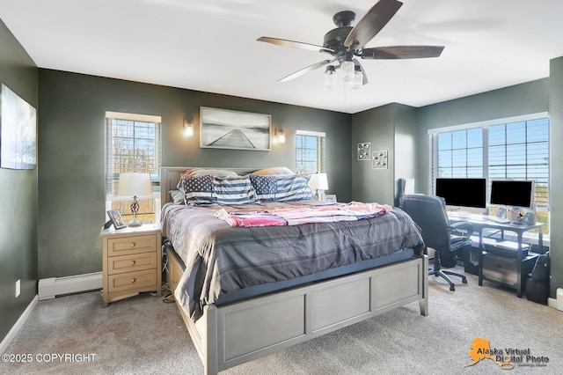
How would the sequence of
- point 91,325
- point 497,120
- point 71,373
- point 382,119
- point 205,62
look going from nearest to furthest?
1. point 71,373
2. point 91,325
3. point 205,62
4. point 497,120
5. point 382,119

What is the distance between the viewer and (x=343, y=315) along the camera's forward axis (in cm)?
206

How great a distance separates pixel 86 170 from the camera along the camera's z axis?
10.6 feet

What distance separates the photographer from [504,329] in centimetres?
231

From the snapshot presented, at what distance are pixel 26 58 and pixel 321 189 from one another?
3.64 metres

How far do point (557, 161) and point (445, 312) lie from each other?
185 centimetres

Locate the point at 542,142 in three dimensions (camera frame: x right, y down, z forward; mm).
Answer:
(3123, -543, 3416)

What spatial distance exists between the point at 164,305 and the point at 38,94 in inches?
101

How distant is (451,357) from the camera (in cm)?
194

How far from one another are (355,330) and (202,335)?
49.7 inches

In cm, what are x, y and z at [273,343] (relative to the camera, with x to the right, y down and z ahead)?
(-5, 97, 177)

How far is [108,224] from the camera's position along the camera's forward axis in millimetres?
2945

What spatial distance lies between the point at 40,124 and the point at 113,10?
1801mm

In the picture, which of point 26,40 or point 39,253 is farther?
point 39,253

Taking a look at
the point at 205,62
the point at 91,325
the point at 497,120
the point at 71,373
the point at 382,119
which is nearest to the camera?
the point at 71,373

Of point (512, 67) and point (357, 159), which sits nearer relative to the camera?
point (512, 67)

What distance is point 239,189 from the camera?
328 cm

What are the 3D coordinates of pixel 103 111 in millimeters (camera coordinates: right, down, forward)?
(-2058, -879, 3295)

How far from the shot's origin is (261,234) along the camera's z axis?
1737mm

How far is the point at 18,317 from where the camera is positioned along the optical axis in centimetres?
237

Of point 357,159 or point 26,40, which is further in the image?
point 357,159

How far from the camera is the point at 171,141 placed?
145 inches

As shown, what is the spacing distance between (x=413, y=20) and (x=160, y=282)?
328 cm
